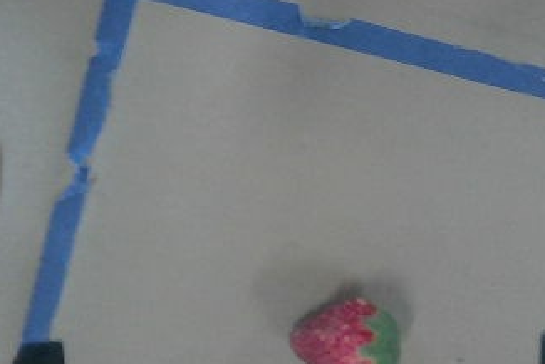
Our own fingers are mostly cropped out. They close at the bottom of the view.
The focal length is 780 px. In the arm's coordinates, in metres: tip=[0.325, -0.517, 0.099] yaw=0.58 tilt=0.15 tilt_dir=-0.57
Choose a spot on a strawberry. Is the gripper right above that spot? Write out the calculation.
Strawberry: pixel (346, 341)
Going straight down, the gripper lands at: (258, 177)
Gap right in the image ≈ 0.025 m
Gap up in the image ≈ -0.049 m
Image right, in the arm's axes = (cos(yaw), sin(yaw)) = (cos(0.58), sin(0.58)) = (0.836, 0.548)
Image up, in the arm's axes = (-sin(yaw), cos(yaw)) = (-0.548, 0.836)
Move = gap right · image right + gap up · image up = 0.025 · (0.836, 0.548) + (-0.049) · (-0.548, 0.836) = (0.048, -0.027) m
Target = tip + move = (0.325, -0.517) + (0.048, -0.027) = (0.373, -0.544) m
Distance to move = √(0.048² + (-0.027)²) = 0.055 m
Lined up (within 0.02 m)? 0.055 ≥ 0.02, so no
